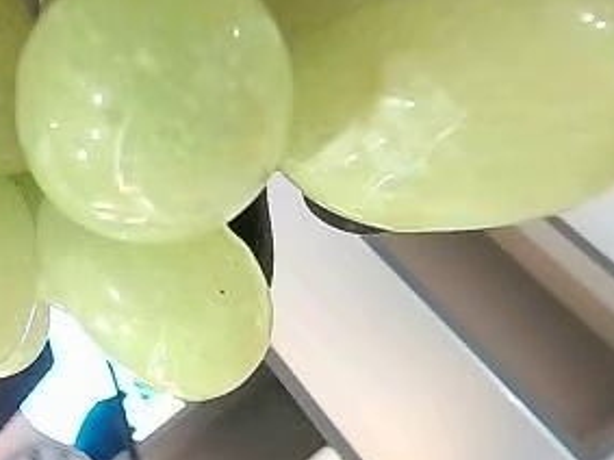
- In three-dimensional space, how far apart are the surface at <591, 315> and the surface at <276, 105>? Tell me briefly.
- They're about 1379 millimeters apart.
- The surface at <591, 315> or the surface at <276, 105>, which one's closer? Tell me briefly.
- The surface at <276, 105> is nearer the lens.
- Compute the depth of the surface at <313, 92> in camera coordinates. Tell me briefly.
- 83 millimeters from the camera.
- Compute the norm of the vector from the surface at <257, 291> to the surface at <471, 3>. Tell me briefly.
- Roughly 52 millimeters in a straight line.
